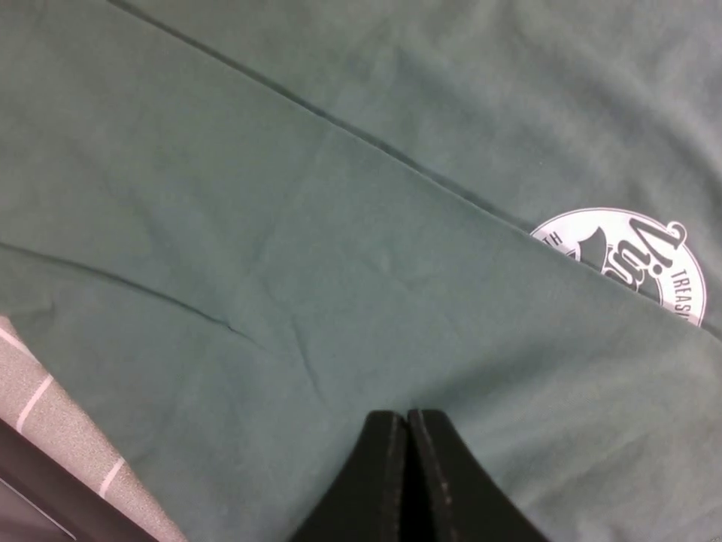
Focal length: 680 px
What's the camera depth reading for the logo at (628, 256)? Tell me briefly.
Estimated at 285 mm.

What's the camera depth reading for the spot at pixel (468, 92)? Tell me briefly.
Estimated at 299 mm.

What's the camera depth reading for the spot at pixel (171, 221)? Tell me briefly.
Estimated at 308 mm.

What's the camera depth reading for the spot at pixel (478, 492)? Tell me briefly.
Estimated at 86 mm.

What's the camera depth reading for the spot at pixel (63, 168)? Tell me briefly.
Estimated at 317 mm.

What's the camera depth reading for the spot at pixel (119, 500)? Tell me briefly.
Estimated at 301 mm.

